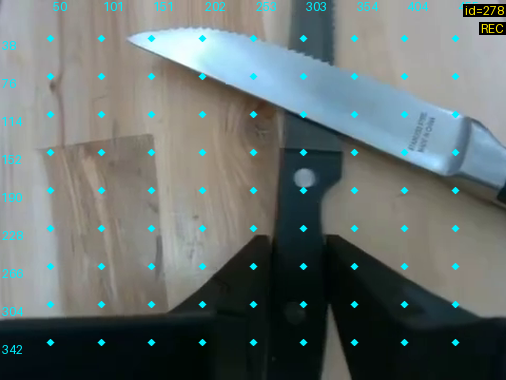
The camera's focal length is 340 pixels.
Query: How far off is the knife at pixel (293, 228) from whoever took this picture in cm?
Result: 9.5cm.
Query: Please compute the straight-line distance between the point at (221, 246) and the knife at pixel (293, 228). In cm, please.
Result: 2.2cm.
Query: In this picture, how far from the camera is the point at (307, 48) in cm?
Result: 10.2cm.
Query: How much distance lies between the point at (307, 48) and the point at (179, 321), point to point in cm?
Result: 9.0cm.
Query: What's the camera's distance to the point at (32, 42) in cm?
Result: 11.3cm.
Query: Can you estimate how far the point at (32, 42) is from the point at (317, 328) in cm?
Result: 12.5cm.
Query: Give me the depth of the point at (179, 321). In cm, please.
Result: 3.6cm.
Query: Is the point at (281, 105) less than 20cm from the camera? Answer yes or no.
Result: Yes.
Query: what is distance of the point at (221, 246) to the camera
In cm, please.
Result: 10.1cm.
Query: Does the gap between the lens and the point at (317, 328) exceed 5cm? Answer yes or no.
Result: Yes.
